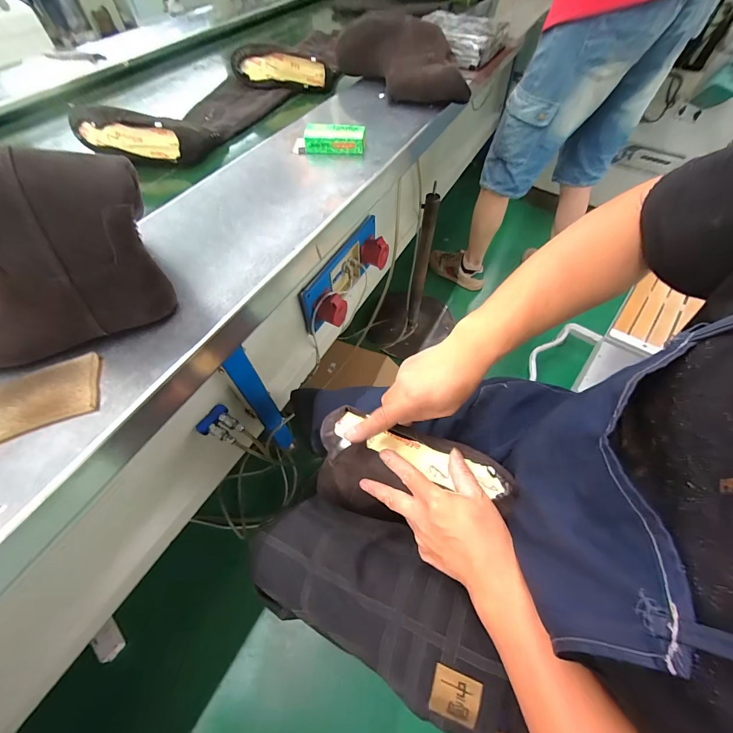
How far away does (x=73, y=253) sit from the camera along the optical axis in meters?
0.30

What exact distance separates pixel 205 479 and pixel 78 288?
52.2 cm

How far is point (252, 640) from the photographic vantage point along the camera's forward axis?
2.560 ft

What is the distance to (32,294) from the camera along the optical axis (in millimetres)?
310

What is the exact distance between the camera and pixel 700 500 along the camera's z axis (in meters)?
0.20

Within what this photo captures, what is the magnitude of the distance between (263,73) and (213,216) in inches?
24.72

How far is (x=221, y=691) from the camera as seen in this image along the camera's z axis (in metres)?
0.73

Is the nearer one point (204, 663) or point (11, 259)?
point (11, 259)

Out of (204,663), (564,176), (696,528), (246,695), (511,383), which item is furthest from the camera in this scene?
(564,176)

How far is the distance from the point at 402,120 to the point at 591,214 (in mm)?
502

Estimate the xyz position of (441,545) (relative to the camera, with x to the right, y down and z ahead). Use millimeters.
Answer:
(74, 178, 328)

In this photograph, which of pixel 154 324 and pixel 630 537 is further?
pixel 154 324

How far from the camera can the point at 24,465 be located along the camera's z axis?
29.7 cm

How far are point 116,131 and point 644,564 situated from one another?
3.175ft

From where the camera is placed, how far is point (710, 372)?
21.5 cm

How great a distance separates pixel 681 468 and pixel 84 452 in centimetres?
47.1

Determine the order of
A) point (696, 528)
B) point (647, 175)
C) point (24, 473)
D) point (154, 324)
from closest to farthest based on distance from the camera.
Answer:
point (696, 528) → point (24, 473) → point (154, 324) → point (647, 175)

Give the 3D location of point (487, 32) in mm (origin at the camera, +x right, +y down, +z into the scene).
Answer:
(303, -833, 824)

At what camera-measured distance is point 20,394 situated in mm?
330

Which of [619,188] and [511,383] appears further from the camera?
[619,188]

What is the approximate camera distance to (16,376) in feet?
1.12

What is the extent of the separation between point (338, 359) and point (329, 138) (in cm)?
68.6

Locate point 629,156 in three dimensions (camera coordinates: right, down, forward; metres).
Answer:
(1.051, -0.837, 1.318)
